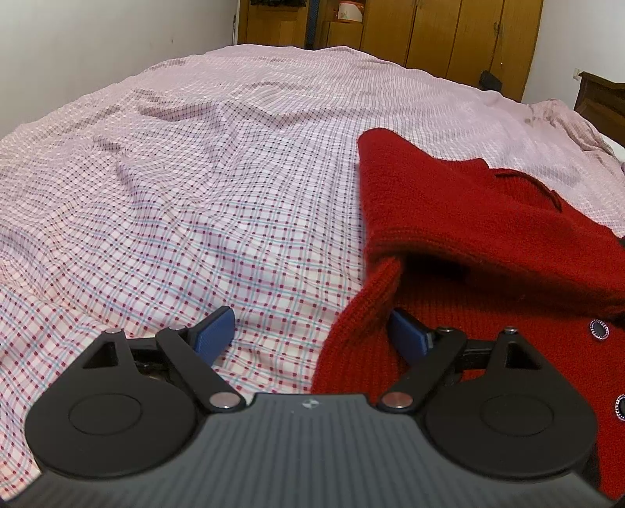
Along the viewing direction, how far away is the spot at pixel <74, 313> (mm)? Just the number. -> 112
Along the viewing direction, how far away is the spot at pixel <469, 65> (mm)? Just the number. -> 1959
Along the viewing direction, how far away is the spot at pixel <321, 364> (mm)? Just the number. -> 126
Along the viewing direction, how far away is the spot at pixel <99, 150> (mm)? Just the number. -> 246
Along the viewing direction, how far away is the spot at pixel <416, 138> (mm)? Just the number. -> 360
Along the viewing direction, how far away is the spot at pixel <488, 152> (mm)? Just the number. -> 366
